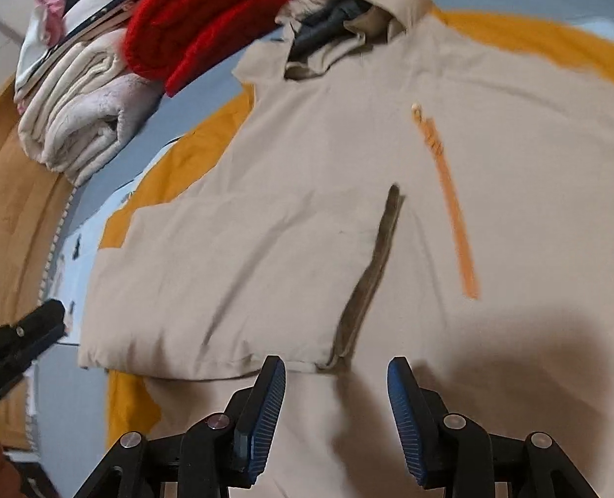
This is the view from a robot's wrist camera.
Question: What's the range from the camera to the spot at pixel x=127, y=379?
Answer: 260 millimeters

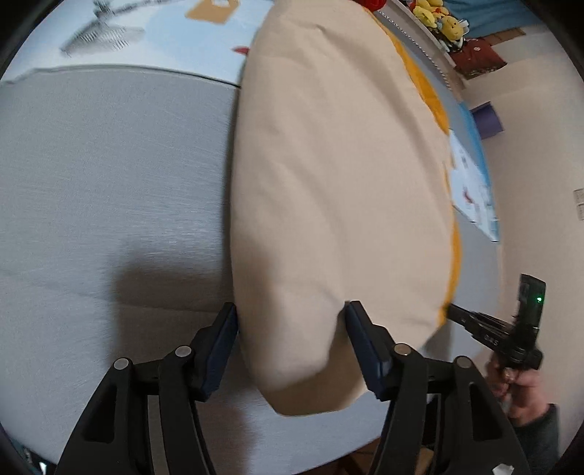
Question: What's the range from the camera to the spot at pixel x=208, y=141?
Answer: 152 millimeters

